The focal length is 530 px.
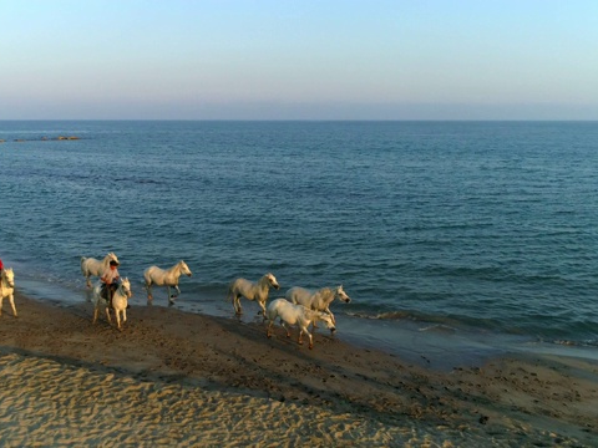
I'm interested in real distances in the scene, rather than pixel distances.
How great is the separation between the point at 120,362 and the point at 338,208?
2946 centimetres

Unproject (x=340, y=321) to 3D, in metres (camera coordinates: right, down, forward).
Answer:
(1.51, 3.59, 19.77)

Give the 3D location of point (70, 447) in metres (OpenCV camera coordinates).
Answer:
(-4.34, 4.25, 9.88)

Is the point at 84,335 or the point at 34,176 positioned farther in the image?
the point at 34,176

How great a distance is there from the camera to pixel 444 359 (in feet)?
55.4

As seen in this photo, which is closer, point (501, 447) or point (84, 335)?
point (501, 447)

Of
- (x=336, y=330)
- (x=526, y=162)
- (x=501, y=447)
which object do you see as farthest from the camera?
(x=526, y=162)

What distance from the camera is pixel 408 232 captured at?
34.4m

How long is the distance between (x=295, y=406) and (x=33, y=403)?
5.88m

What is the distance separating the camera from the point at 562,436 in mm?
12128

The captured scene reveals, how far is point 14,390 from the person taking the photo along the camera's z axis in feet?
39.3

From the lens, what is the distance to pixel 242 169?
72255 mm

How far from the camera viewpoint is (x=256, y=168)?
73885mm

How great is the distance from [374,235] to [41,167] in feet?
195

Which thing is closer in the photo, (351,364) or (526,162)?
(351,364)

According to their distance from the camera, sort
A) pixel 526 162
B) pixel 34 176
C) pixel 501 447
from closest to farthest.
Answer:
pixel 501 447 → pixel 34 176 → pixel 526 162

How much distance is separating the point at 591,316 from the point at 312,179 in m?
41.5

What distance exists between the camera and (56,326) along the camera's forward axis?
1729 cm

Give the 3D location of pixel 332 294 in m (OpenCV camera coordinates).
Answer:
(1.07, 2.31, 17.64)

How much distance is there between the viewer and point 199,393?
1275 cm

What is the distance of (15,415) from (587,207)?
42.7 m

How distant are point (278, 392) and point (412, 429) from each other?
3.39 meters

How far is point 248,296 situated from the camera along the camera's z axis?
61.9ft
